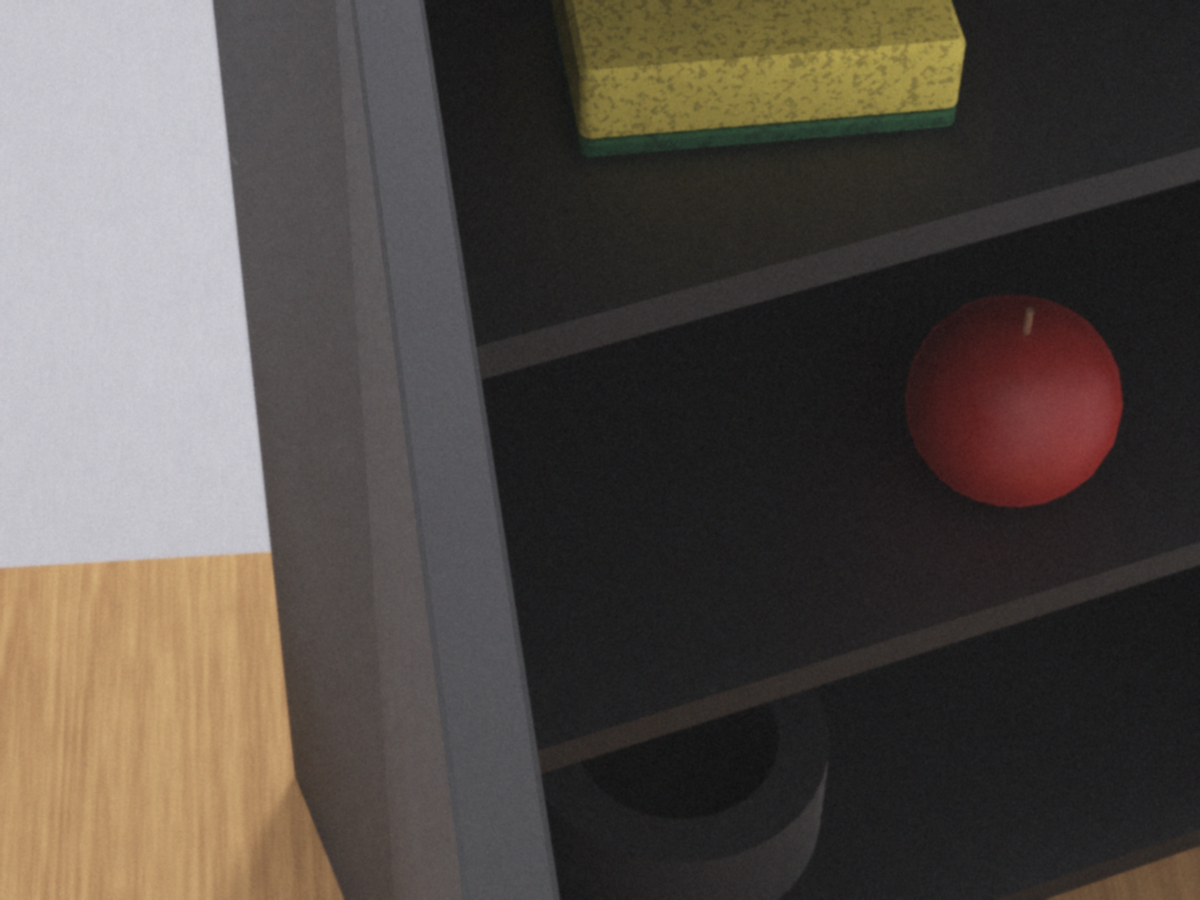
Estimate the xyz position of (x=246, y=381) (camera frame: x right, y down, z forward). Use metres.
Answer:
(-0.279, -0.054, 2.289)

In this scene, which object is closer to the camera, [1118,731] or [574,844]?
[574,844]

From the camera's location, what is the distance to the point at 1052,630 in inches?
46.25

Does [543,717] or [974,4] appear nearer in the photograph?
[974,4]

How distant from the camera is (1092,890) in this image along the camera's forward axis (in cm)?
110.8

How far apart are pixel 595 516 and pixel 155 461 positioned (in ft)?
4.307

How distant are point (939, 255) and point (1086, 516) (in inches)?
5.08

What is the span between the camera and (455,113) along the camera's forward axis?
81.4 centimetres

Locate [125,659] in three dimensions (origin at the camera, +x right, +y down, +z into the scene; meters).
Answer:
(-0.192, 0.085, 1.173)

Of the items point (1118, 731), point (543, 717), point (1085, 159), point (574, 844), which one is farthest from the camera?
point (1118, 731)

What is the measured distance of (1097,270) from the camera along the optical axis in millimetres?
1044

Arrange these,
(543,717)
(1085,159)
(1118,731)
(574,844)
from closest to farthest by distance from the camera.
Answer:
(1085,159) < (543,717) < (574,844) < (1118,731)

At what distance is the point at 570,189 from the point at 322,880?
1.319 feet

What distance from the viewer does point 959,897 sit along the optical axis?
42.90 inches

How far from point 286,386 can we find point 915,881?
341 mm

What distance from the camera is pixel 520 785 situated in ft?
1.427

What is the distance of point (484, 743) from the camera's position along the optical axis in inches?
17.32

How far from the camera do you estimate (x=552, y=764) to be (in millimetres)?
909

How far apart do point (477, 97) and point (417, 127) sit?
290 mm

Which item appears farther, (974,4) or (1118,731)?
(1118,731)

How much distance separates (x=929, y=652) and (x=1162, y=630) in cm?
9.6

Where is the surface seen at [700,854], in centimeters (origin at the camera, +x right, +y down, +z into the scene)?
(3.6, 14.6, 104.3)

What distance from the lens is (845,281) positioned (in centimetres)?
103.8
